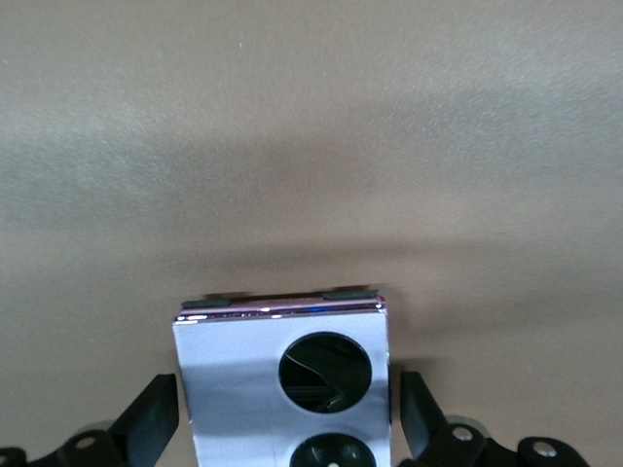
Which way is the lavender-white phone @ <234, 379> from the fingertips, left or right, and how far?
1.8 cm left.
